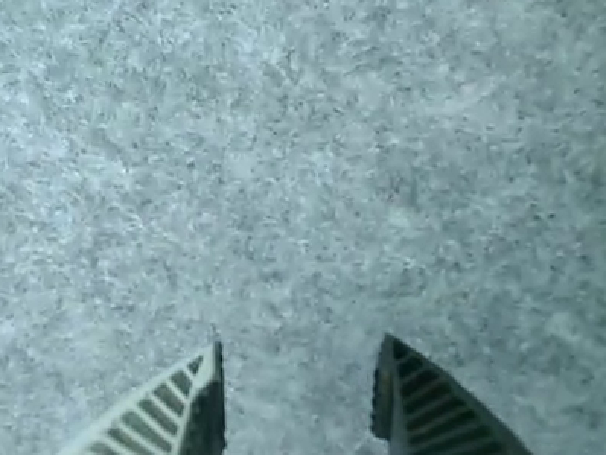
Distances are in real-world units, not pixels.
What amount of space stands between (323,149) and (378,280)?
0.032 meters

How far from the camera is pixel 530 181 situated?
153 millimetres

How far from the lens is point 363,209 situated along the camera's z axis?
156 millimetres

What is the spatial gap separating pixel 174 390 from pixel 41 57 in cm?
9.0

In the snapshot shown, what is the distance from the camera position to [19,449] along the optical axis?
16.2 centimetres

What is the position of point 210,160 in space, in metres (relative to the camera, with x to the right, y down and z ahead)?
(-0.021, -0.015, 0.157)

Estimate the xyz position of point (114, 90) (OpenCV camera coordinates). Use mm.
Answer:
(-43, -31, 158)

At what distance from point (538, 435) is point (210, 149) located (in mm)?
98

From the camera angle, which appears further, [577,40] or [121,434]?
[577,40]

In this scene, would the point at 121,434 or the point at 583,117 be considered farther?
the point at 583,117

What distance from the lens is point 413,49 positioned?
15.4 cm

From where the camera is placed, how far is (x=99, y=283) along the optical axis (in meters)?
0.160

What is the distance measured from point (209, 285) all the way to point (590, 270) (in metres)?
0.085

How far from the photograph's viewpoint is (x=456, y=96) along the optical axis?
154mm

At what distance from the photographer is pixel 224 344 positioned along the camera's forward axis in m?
0.158

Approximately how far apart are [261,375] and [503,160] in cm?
7.3

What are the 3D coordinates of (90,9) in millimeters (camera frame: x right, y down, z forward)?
(-49, -50, 158)

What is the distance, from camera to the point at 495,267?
154mm

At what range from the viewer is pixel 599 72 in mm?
152
